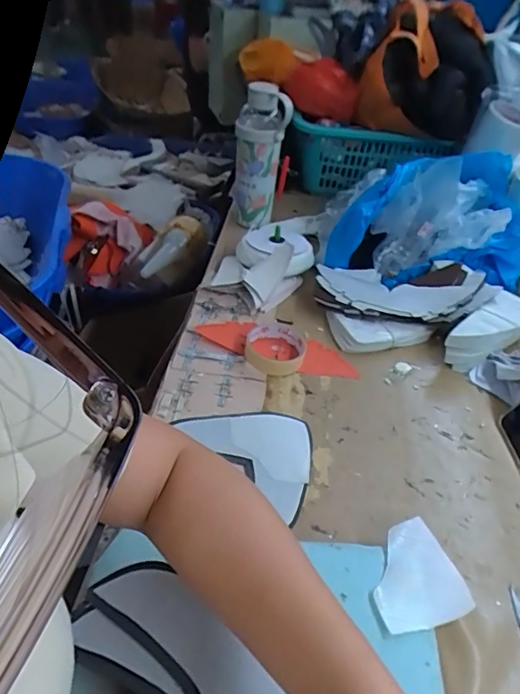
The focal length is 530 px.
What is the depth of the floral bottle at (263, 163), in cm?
96.9
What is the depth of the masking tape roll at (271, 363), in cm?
73.4
